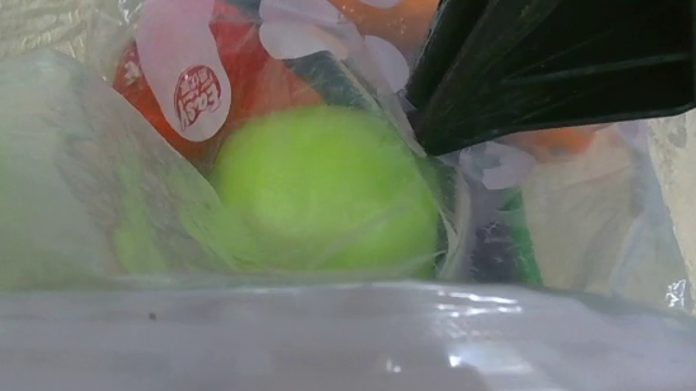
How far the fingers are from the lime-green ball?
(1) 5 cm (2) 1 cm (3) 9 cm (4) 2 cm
1
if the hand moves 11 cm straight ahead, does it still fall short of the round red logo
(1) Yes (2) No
2
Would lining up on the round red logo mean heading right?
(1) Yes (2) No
2
